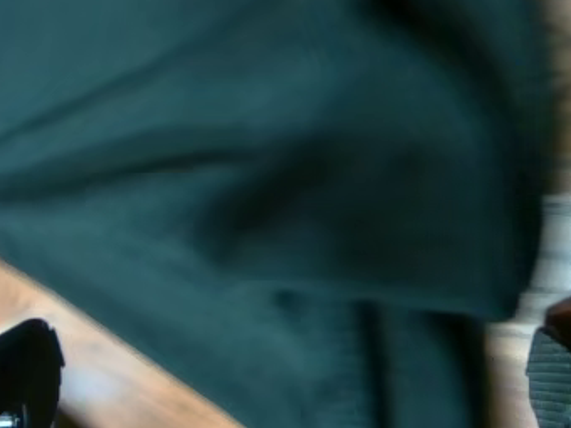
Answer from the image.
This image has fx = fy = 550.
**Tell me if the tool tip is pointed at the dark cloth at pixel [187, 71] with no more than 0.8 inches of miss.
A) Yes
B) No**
B)

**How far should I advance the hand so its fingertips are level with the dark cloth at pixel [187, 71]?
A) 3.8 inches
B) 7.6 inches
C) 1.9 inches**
C)

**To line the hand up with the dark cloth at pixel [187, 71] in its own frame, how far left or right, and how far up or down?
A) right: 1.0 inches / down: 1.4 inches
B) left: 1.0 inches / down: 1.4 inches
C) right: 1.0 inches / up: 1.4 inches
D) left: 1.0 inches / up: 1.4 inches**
D)

